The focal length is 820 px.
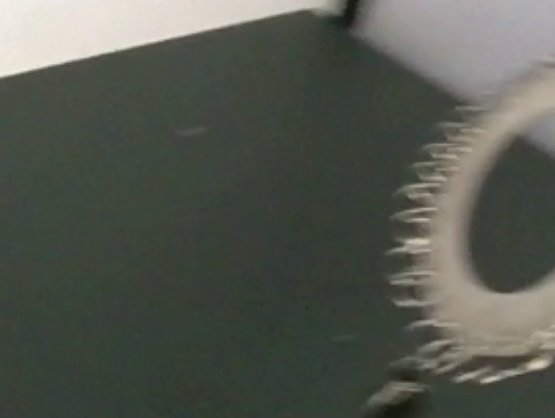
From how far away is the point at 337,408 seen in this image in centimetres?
49.9

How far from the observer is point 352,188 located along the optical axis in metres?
0.691

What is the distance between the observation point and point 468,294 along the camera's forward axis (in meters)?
0.359

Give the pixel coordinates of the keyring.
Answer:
[514,331]

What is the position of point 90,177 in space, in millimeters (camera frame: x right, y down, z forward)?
(-142, -24, 627)

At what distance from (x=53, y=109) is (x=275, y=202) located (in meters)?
0.204

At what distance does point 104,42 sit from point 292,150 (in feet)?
0.694

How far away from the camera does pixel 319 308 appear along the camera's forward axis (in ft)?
1.858

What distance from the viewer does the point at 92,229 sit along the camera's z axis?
22.87 inches

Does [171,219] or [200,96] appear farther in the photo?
[200,96]

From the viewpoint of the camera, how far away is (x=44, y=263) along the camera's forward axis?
54.7 cm

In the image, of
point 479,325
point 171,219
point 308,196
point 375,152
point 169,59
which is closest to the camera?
point 479,325

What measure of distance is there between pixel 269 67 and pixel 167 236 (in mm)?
289

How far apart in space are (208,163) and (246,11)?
0.917ft

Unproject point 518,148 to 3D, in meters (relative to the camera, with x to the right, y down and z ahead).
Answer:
(0.239, -0.060, 0.805)

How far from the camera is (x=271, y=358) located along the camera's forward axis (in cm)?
52.0

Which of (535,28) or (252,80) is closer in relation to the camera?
(252,80)

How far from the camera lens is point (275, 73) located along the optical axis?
81.8cm
